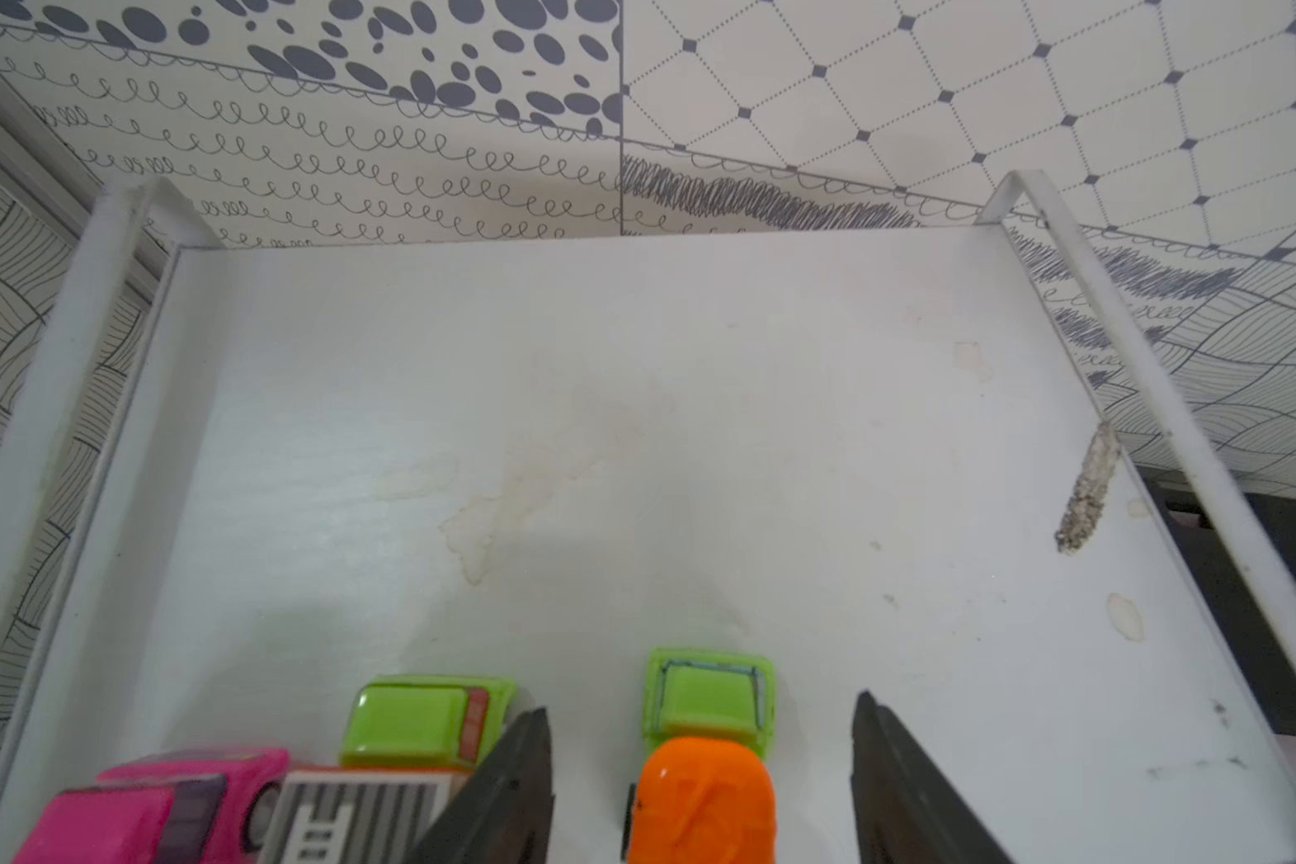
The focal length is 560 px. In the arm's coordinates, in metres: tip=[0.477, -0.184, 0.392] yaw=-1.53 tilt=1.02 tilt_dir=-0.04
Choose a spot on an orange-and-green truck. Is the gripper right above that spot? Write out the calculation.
Orange-and-green truck: at (704, 804)
Going straight down, the gripper lands at: (699, 743)
Gap right in the image ≈ 0.001 m
Gap up in the image ≈ -0.009 m
Image right, in the arm's axes = (cos(yaw), sin(yaw)) = (cos(-1.53), sin(-1.53)) = (0.041, -0.999)
Image up, in the arm's axes = (-sin(yaw), cos(yaw)) = (0.999, 0.041)
Move = gap right · image right + gap up · image up = 0.001 · (0.041, -0.999) + (-0.009) · (0.999, 0.041) = (-0.009, -0.001) m
Goal = tip + move = (0.477, -0.184) + (-0.009, -0.001) = (0.468, -0.185) m
Length of the move = √((-0.009)² + (-0.001)²) = 0.009 m
Lined up (within 0.02 m)? 0.009 < 0.02, so yes
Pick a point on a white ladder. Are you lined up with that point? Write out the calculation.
White ladder: at (314, 852)
Going straight down, the gripper lands at: (699, 743)
Gap right in the image ≈ -0.059 m
Gap up in the image ≈ -0.015 m
Image right, in the arm's axes = (cos(yaw), sin(yaw)) = (cos(-1.53), sin(-1.53)) = (0.041, -0.999)
Image up, in the arm's axes = (-sin(yaw), cos(yaw)) = (0.999, 0.041)
Move = gap right · image right + gap up · image up = -0.059 · (0.041, -0.999) + (-0.015) · (0.999, 0.041) = (-0.017, 0.058) m
Goal = tip + move = (0.477, -0.184) + (-0.017, 0.058) = (0.460, -0.126) m
Length of the move = √((-0.017)² + 0.058²) = 0.060 m
Lined up (within 0.02 m)? 0.060 ≥ 0.02, so no
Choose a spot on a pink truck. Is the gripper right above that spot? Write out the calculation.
Pink truck: at (139, 830)
Going straight down, the gripper lands at: (699, 743)
Gap right in the image ≈ -0.090 m
Gap up in the image ≈ -0.012 m
Image right, in the arm's axes = (cos(yaw), sin(yaw)) = (cos(-1.53), sin(-1.53)) = (0.041, -0.999)
Image up, in the arm's axes = (-sin(yaw), cos(yaw)) = (0.999, 0.041)
Move = gap right · image right + gap up · image up = -0.090 · (0.041, -0.999) + (-0.012) · (0.999, 0.041) = (-0.016, 0.089) m
Goal = tip + move = (0.477, -0.184) + (-0.016, 0.089) = (0.461, -0.095) m
Length of the move = √((-0.016)² + 0.089²) = 0.090 m
Lined up (within 0.02 m)? 0.090 ≥ 0.02, so no
